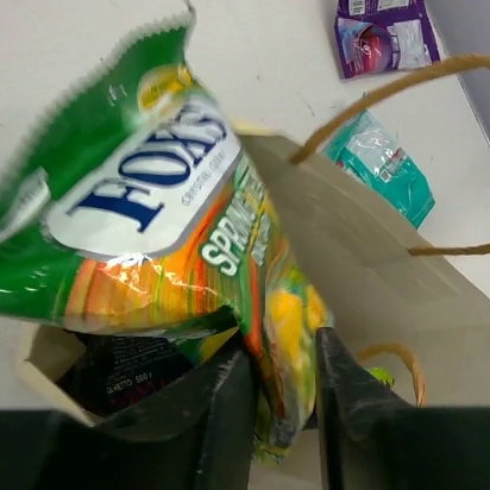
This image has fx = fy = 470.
fingertip-to-green packet located at (x=146, y=232) distance (millimeters): 56
sideways offset of the paper bag located at (x=390, y=286) from fingertips (millimeters; positive means right): 56
